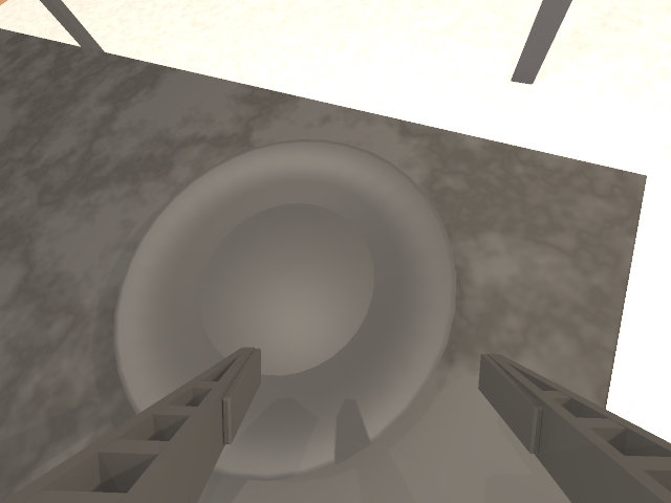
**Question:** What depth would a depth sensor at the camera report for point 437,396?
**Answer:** 15.4 cm

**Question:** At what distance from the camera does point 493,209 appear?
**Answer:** 19.5 cm

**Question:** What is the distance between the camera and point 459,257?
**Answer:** 18.5 cm

